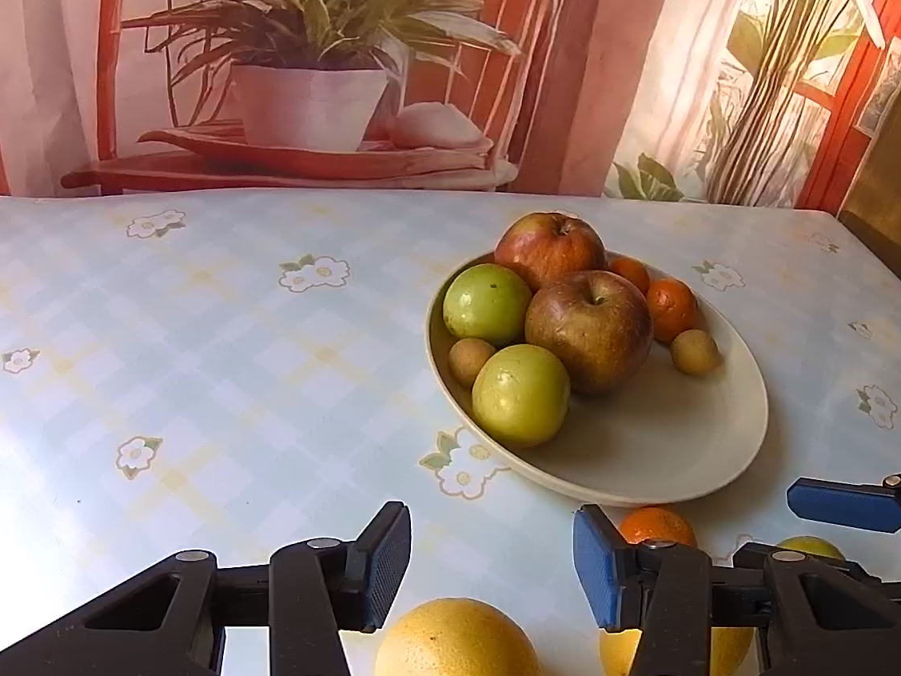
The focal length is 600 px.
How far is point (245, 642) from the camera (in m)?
0.203
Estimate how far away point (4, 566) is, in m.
0.190
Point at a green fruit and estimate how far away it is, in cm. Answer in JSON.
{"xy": [484, 305], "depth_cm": 30.6}
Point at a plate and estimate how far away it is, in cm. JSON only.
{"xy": [671, 438], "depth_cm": 31.2}
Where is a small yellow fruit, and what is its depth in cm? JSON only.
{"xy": [444, 640], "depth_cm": 16.9}
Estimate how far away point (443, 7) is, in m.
0.449
